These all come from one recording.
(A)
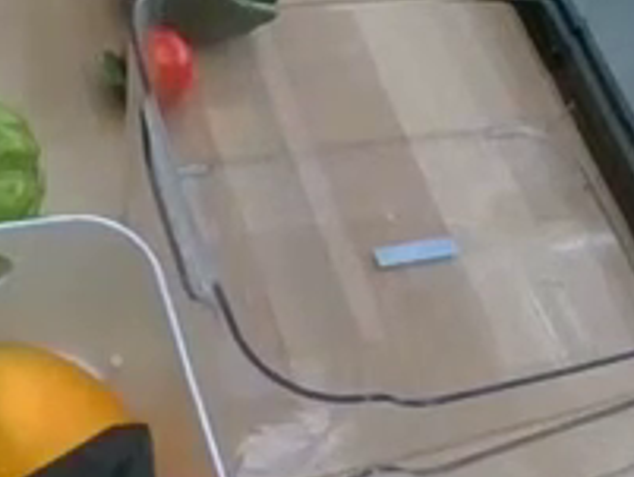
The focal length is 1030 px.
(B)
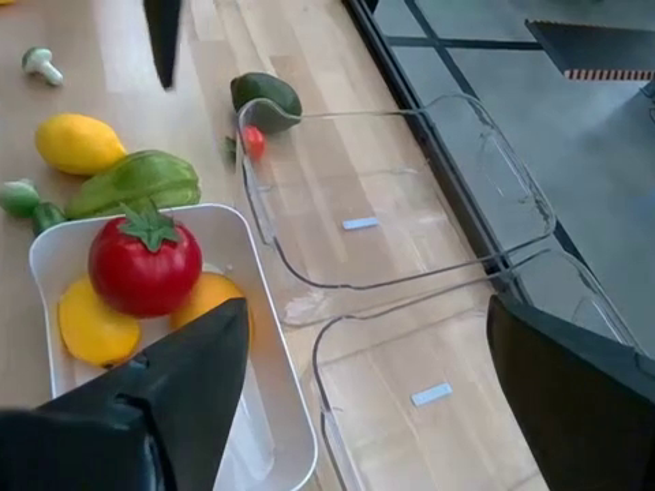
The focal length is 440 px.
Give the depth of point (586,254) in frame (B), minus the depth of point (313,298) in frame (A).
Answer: 144.2 cm.
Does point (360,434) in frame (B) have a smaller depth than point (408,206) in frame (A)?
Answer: Yes.
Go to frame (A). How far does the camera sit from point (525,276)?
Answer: About 46.7 cm.
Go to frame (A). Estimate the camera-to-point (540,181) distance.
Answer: About 50.3 cm.
